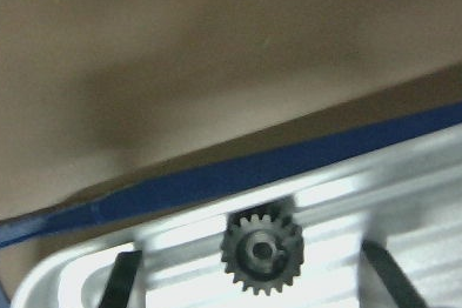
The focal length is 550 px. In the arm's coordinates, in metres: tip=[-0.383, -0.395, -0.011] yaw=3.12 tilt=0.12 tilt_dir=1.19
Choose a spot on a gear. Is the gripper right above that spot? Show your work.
Gear: pixel (261, 246)
Going straight down, the gripper lands at: (250, 277)
Gap right in the picture ≈ 0.003 m
Gap up in the picture ≈ 0.017 m
Picture right, in the arm's axes = (cos(yaw), sin(yaw)) = (cos(3.12), sin(3.12)) = (-1.000, 0.022)
Picture up, in the arm's axes = (-sin(yaw), cos(yaw)) = (-0.022, -1.000)
Move = gap right × picture right + gap up × picture up = 0.003 × (-1.000, 0.022) + 0.017 × (-0.022, -1.000) = (-0.003, -0.017) m
Goal = tip + move = (-0.383, -0.395) + (-0.003, -0.017) = (-0.386, -0.412) m
Distance to move = √((-0.003)² + (-0.017)²) = 0.017 m
Lined up (within 0.02 m)? 0.017 < 0.02, so yes
